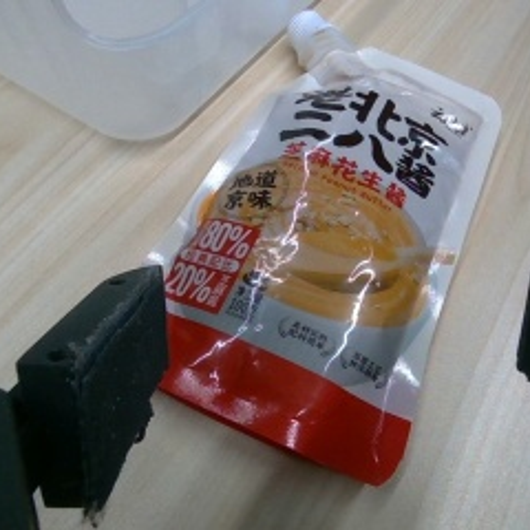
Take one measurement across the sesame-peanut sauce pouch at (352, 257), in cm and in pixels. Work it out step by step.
True size ~ 8.9 cm
Edge pixels: (201, 184), (439, 300)
Size in the image = sqrt((439 - 201)**2 + (300 - 184)**2) = 265 px
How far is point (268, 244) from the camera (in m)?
0.146
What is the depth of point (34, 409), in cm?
6.5
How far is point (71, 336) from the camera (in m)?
0.070
